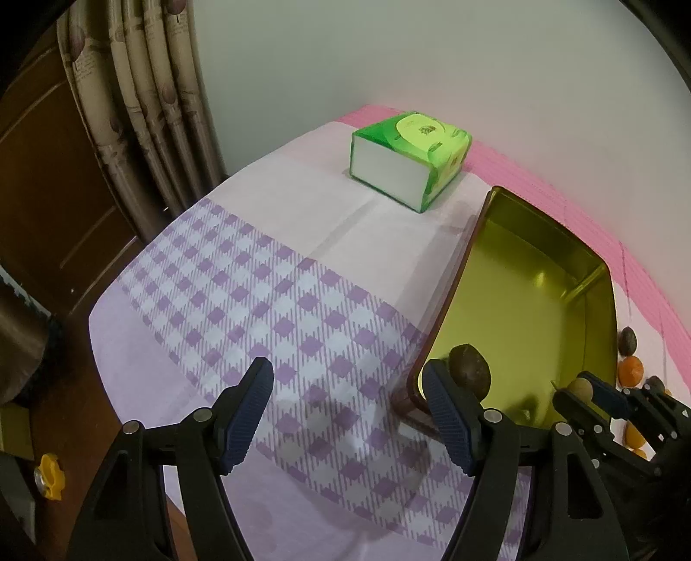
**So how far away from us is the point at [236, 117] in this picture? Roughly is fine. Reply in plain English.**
The camera sees the point at [236, 117] at a depth of 68 cm.

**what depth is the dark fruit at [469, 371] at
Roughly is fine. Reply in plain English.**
Looking through the camera, the dark fruit at [469, 371] is about 15 cm away.

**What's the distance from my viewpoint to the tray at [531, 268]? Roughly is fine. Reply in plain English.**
From the lens, the tray at [531, 268] is about 24 cm away.

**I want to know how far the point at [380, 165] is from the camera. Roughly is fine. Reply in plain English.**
Relative to the camera, the point at [380, 165] sits at a depth of 25 cm.

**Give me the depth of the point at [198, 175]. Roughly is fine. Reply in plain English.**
The point at [198, 175] appears at a camera distance of 87 cm.

